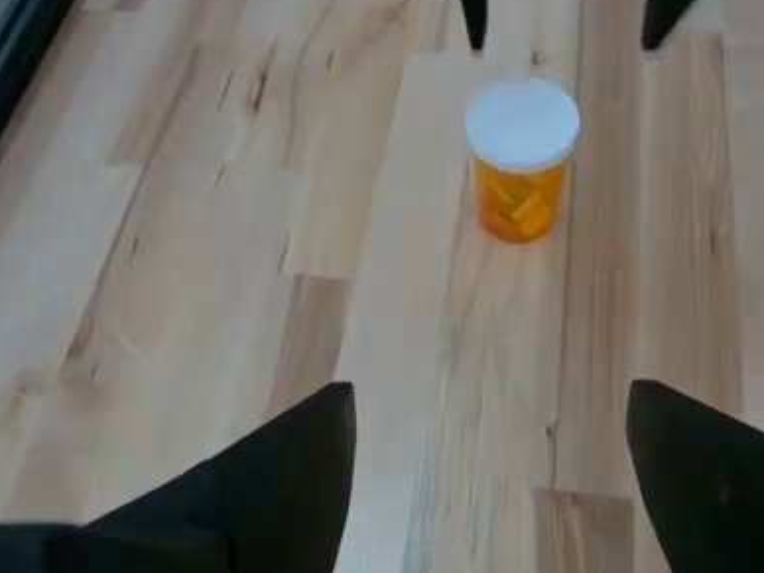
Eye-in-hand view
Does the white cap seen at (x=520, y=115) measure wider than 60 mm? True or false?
false
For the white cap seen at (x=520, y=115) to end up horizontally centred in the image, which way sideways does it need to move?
left
